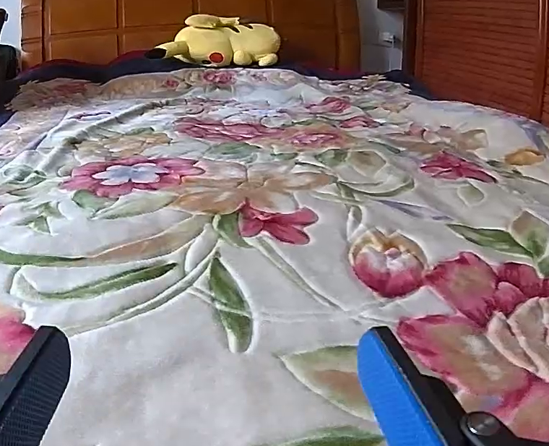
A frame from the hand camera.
**Question:** How far is the surface at (245, 46) from where the picture was taken? No need to be exact.
**Answer:** 1.5 meters

**Question:** I want the depth gap: how far behind the surface at (16, 400) is the floral blanket at (225, 197)? No need to be exact.
**Answer:** 0.5 meters

**Question:** closer one? the surface at (44, 215) / the wooden headboard at (188, 2)
**Answer:** The surface at (44, 215)

**Question:** How far off is the yellow plush toy at (225, 42) from whoever took this picture? No need to be exact.
**Answer:** 1.5 meters

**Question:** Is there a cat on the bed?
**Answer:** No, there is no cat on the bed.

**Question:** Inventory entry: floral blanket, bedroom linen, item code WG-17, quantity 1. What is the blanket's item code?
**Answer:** WG-17

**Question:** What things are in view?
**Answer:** Bed, floral blanket, yellow plush toy, wooden headboard, gripper fingers

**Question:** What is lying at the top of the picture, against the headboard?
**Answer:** A yellow plush toy

